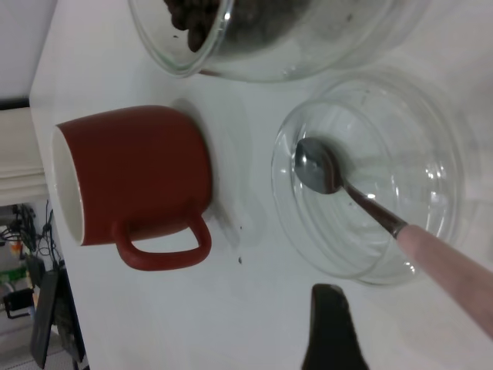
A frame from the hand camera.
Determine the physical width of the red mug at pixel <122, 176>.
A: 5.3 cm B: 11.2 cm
B
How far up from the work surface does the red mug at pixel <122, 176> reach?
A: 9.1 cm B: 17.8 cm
A
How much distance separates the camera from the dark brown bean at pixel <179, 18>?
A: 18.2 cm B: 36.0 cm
A
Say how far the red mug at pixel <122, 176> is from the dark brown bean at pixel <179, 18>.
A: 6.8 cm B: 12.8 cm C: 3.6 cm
B
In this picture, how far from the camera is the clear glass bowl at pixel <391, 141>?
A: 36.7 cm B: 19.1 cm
B
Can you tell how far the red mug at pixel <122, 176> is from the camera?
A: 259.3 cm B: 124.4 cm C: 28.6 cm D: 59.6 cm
C
